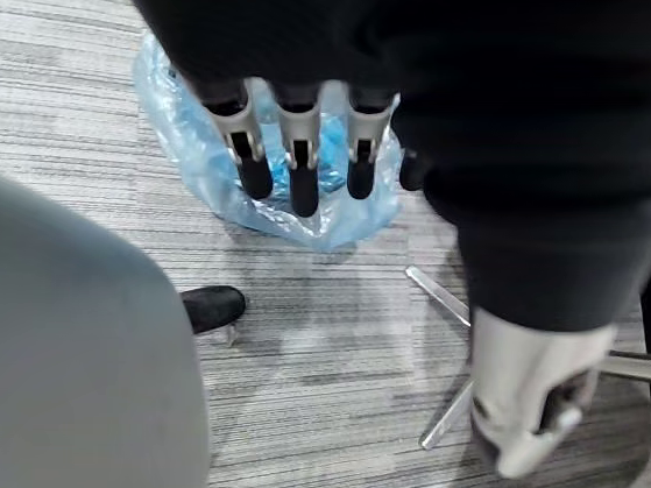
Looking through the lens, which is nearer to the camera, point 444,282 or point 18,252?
point 18,252

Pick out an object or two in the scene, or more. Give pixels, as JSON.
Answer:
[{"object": "blue bag", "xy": [263, 204]}]

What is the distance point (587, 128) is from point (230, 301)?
0.537m

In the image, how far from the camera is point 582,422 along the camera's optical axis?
0.714 metres

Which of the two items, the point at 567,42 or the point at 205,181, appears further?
the point at 205,181

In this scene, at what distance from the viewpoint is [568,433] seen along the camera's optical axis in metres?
0.698

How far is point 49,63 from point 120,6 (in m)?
0.146

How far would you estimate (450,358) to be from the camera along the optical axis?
0.657m

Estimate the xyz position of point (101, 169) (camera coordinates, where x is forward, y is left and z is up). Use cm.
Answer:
(54.5, 33.0, 10.9)

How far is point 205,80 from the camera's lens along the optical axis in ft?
0.276

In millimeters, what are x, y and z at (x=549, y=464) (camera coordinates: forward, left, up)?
(674, -457, -449)

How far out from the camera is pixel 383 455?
59.0cm

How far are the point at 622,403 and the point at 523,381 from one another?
3.253 ft

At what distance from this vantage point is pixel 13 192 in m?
0.137

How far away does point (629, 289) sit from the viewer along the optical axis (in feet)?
0.190

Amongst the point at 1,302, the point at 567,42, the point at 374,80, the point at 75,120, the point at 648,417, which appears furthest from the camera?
the point at 648,417

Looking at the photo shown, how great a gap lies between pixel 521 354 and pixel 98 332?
0.484 ft

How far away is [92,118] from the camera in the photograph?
556 millimetres
